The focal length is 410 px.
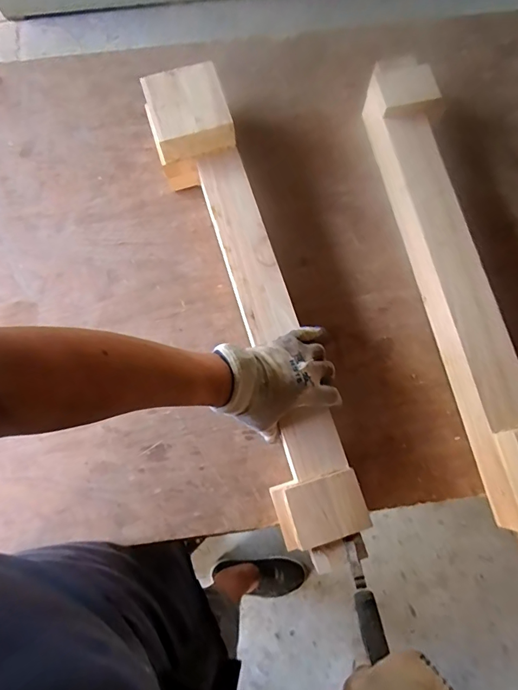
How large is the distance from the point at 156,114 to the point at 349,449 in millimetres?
540

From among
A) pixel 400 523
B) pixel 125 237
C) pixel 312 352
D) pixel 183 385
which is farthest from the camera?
pixel 400 523

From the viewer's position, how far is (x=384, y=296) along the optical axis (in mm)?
616

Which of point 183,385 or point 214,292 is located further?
point 214,292

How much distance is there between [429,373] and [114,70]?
2.287 feet

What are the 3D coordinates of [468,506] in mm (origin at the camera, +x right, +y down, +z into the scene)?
(614, 472, 1215)

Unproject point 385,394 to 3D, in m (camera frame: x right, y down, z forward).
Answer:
(0.180, 0.070, 0.592)

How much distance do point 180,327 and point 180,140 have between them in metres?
0.26

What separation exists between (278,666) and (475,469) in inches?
37.47

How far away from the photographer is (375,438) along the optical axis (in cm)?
58.0

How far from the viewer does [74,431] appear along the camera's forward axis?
22.59 inches

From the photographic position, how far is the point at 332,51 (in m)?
0.71

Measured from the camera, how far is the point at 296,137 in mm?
668

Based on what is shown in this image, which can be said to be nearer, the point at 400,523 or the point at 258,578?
the point at 258,578

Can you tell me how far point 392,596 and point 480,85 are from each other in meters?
1.24

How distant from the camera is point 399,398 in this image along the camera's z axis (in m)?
0.59

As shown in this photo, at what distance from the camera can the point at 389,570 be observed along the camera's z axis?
121.6 cm

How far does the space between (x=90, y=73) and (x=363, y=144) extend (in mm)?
465

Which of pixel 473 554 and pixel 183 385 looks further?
pixel 473 554

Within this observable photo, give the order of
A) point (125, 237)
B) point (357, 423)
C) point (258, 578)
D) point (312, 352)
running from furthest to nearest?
point (258, 578), point (125, 237), point (357, 423), point (312, 352)

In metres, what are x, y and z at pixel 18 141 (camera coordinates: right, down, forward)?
(-0.401, -0.341, 0.692)

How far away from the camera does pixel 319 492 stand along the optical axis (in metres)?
0.47

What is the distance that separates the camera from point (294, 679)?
3.681 ft
